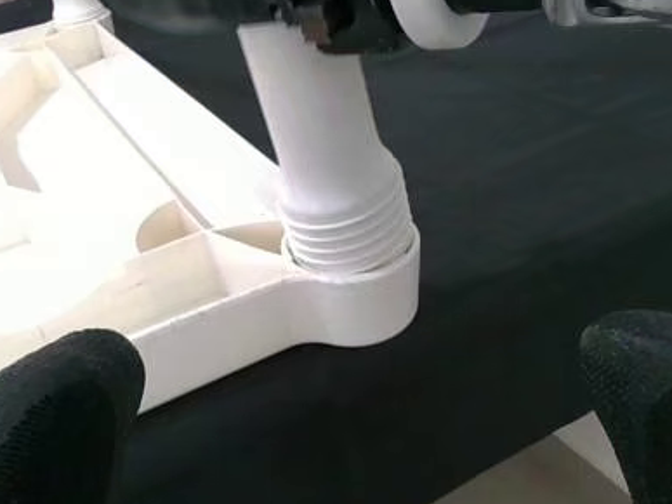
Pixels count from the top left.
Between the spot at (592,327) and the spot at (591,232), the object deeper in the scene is the spot at (591,232).
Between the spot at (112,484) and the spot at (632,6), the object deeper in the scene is the spot at (632,6).
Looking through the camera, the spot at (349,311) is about 29.2 centimeters away.
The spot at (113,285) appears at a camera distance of 28.1 centimeters.
